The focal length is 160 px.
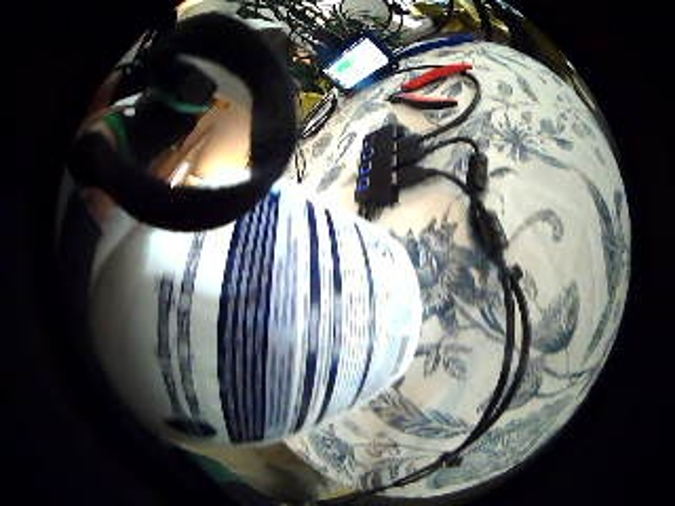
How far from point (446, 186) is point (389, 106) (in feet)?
0.518

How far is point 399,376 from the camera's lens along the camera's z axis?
77 millimetres

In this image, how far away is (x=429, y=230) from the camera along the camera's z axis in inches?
3.97

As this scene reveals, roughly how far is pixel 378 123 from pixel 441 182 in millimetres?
133

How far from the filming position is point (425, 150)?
105mm

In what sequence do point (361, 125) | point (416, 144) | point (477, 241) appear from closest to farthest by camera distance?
point (477, 241) < point (416, 144) < point (361, 125)

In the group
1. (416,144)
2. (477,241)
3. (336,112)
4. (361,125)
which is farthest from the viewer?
(336,112)

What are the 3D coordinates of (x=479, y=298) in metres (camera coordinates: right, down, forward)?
(0.076, 0.030, 0.068)

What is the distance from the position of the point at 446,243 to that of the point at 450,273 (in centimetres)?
1.9

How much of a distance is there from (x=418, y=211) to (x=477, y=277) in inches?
2.39

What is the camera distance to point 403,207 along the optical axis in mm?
120

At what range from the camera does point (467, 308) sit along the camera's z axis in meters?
0.071

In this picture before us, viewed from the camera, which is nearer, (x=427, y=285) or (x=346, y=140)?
(x=427, y=285)

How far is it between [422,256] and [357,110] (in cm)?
26.5

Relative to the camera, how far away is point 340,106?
10.91 inches

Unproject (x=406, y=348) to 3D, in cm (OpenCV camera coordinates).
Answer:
(3.5, 5.9, 7.5)

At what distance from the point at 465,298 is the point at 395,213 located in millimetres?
80

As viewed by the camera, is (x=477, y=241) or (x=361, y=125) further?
(x=361, y=125)

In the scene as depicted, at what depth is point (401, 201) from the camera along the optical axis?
122mm

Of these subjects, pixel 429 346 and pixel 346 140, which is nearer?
pixel 429 346

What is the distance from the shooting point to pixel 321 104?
1.221 ft

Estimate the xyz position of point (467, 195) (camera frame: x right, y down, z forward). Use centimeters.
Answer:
(8.1, -3.2, 8.4)

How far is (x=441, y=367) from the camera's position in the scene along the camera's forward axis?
0.068 metres
